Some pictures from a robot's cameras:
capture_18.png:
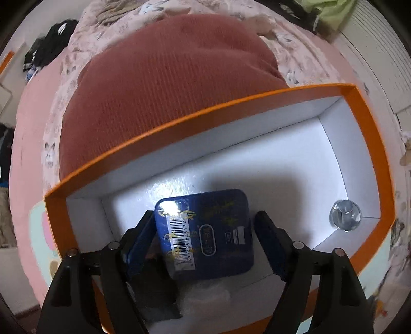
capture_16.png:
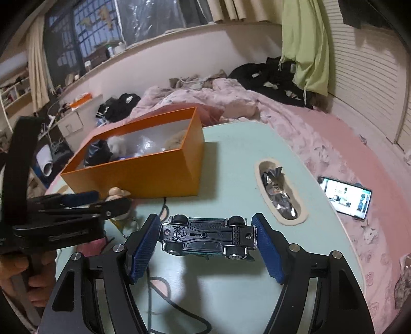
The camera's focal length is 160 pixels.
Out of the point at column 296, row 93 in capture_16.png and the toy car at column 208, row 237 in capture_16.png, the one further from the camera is the point at column 296, row 93 in capture_16.png.
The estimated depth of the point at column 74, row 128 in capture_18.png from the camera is 11.8 centimetres.
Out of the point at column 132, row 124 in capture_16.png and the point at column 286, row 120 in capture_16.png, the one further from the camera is the point at column 286, row 120 in capture_16.png.
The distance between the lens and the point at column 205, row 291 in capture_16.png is 11.4 centimetres.
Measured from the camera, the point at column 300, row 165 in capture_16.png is 20.4 centimetres away.
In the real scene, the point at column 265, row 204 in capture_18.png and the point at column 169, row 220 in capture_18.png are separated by 8.0 centimetres, point to point.
